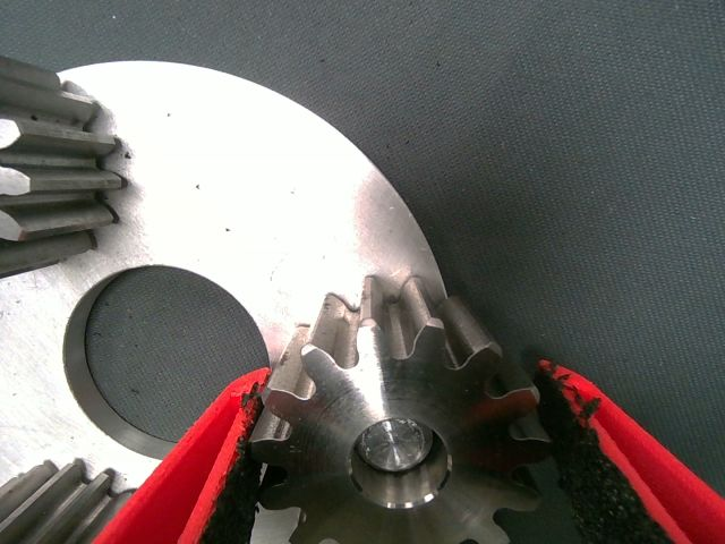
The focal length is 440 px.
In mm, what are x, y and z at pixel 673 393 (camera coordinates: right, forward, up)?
(77, 109, -32)

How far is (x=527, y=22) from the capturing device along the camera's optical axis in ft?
0.303

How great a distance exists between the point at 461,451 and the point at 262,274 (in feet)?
0.180

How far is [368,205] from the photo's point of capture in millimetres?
93

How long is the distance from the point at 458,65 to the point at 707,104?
5.6 centimetres

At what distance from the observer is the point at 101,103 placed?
0.297 ft

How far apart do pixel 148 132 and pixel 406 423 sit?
7.9 cm

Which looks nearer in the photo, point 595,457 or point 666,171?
point 595,457

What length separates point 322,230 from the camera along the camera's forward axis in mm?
95

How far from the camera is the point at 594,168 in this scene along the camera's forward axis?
0.322 ft

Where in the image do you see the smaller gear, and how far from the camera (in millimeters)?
(398, 418), 74 millimeters

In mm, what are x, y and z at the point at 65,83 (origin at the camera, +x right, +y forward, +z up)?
(-63, 89, 38)

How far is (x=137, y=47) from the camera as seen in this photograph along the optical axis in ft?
0.315

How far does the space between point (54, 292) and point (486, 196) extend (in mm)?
103

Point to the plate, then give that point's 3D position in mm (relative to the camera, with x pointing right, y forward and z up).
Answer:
[248, 194], at (-26, 94, 15)

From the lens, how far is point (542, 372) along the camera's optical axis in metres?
0.099

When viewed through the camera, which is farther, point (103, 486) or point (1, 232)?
point (103, 486)

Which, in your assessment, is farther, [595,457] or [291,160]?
[291,160]

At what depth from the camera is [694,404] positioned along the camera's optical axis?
0.110 meters
